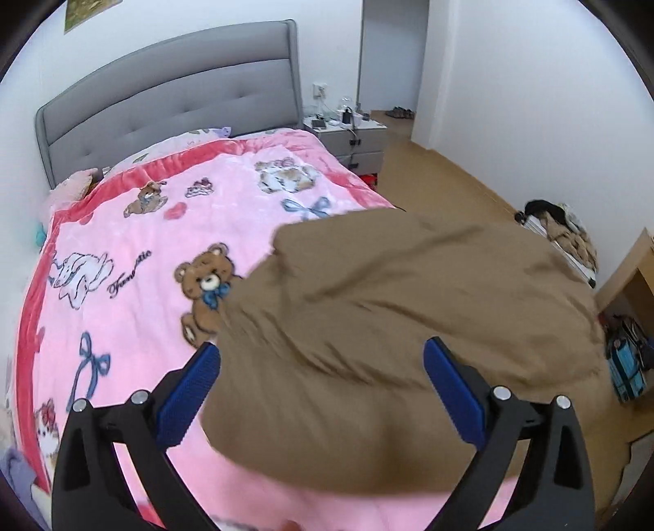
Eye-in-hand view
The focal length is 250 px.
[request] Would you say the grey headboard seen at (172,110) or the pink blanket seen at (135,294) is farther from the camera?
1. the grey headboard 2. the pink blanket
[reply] 1
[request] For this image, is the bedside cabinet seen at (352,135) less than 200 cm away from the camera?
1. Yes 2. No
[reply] 1
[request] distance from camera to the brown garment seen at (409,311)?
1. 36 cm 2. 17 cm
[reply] 2
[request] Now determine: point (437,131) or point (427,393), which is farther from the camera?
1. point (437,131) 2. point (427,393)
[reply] 1
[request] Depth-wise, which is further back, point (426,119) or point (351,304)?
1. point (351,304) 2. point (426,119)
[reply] 2
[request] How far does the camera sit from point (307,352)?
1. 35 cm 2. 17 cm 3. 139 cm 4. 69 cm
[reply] 2
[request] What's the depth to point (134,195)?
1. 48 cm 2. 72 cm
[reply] 2
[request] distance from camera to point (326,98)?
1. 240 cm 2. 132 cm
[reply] 2
